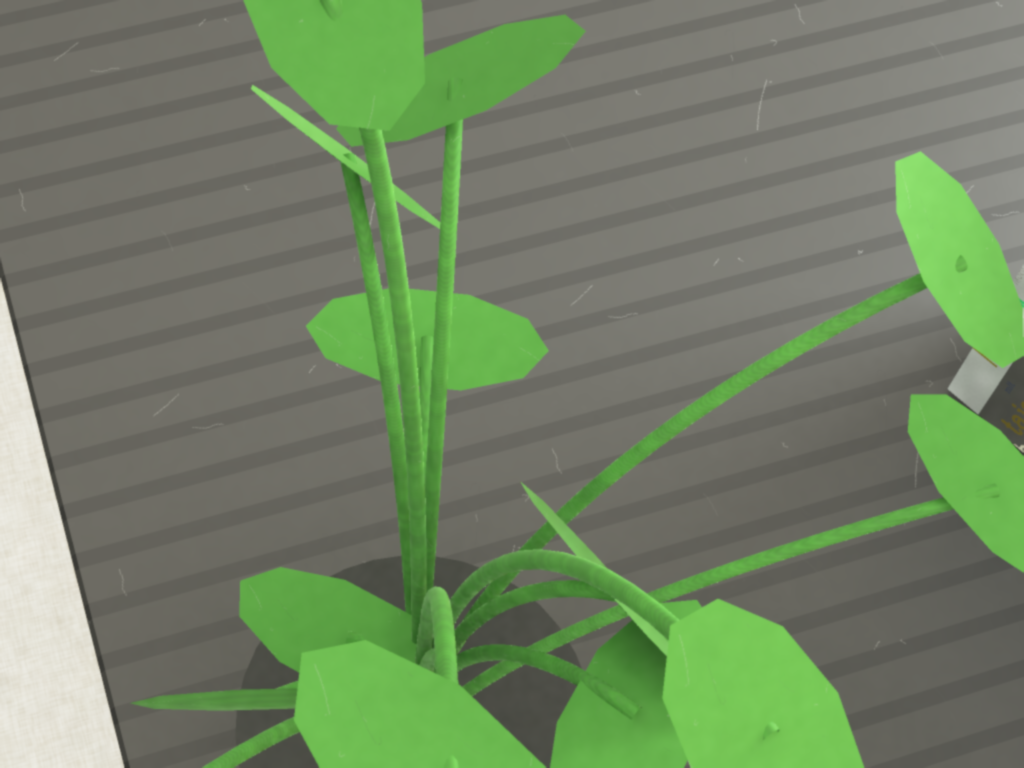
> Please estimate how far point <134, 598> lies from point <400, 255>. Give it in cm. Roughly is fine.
Just about 35 centimeters.
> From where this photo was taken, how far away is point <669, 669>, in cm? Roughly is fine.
31 centimeters, roughly.
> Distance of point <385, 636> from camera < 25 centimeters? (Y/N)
N
